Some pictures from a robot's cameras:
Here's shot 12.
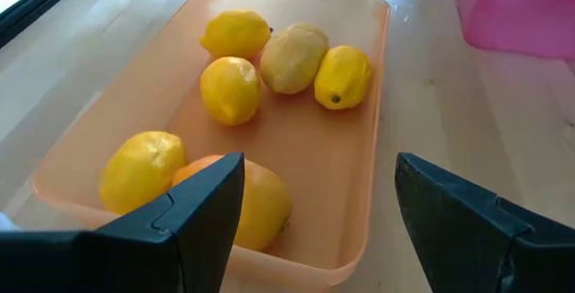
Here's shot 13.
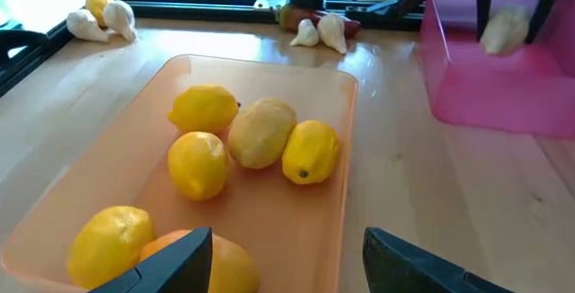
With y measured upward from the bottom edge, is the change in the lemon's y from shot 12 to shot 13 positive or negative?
negative
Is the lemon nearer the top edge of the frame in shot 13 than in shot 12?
no
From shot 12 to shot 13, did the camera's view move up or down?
up
